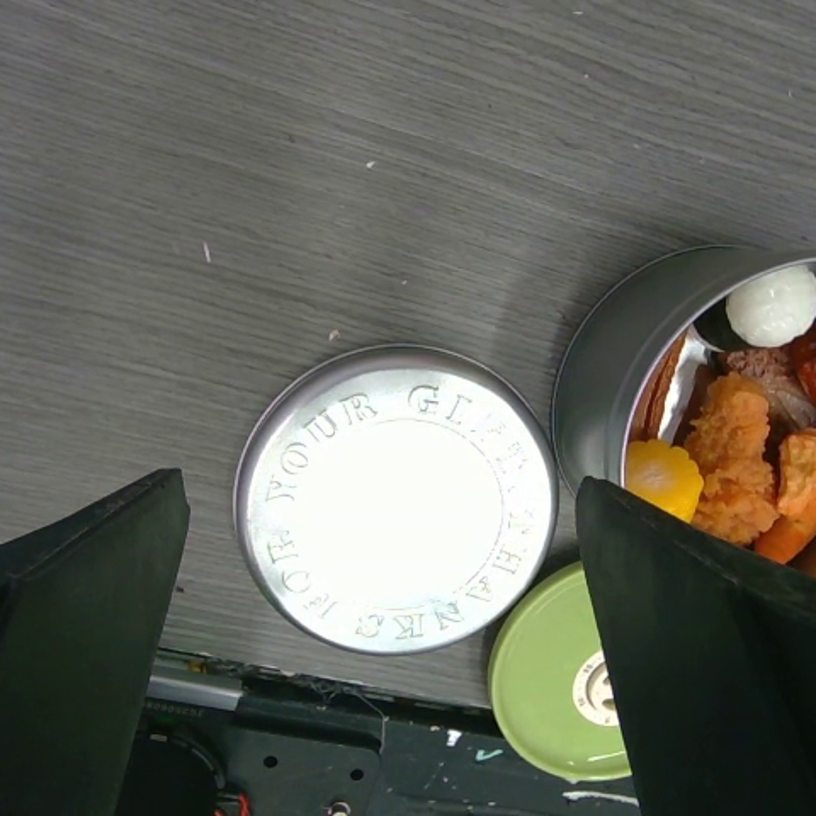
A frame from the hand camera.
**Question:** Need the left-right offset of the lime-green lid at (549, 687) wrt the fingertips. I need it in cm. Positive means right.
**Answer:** 7.5

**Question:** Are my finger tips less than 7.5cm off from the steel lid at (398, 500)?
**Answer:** no

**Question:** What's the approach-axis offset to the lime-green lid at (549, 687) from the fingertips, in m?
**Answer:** 0.012

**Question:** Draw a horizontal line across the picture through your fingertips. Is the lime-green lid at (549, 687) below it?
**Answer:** yes

